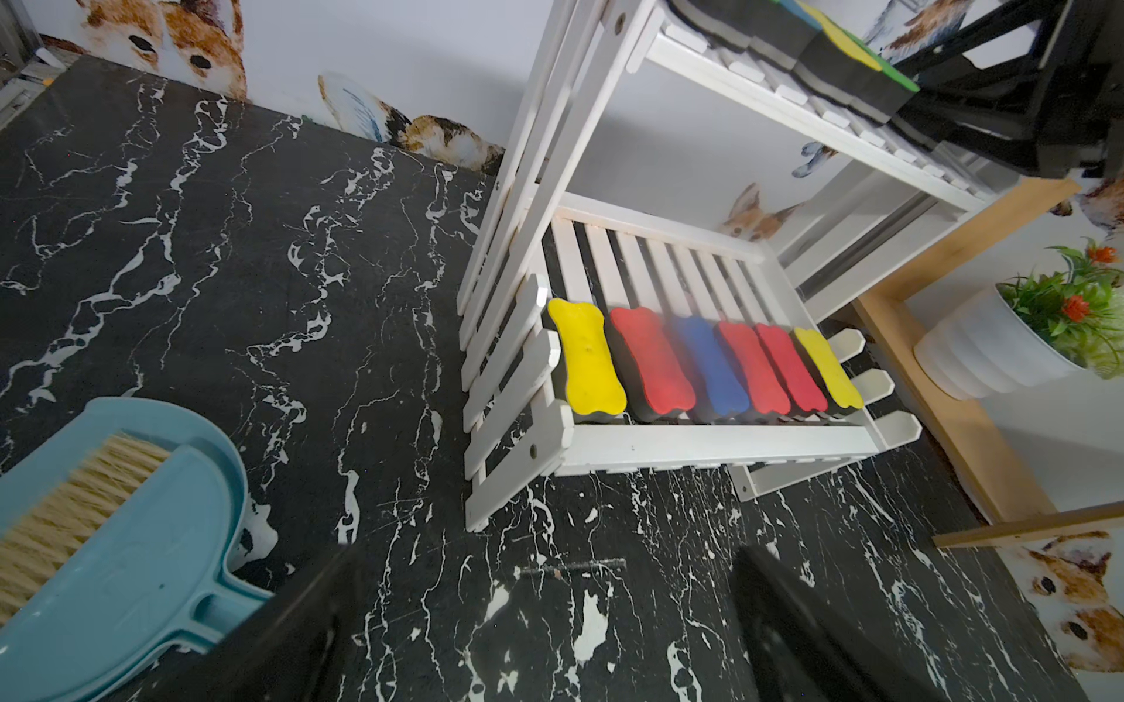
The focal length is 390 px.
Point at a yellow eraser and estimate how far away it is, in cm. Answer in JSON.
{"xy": [595, 391], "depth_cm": 21.0}
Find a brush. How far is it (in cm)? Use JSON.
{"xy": [84, 515], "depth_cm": 21.0}
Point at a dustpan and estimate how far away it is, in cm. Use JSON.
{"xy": [146, 593], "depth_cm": 19.8}
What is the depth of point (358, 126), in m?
0.483
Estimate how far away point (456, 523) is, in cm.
28.9
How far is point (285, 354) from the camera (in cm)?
30.6
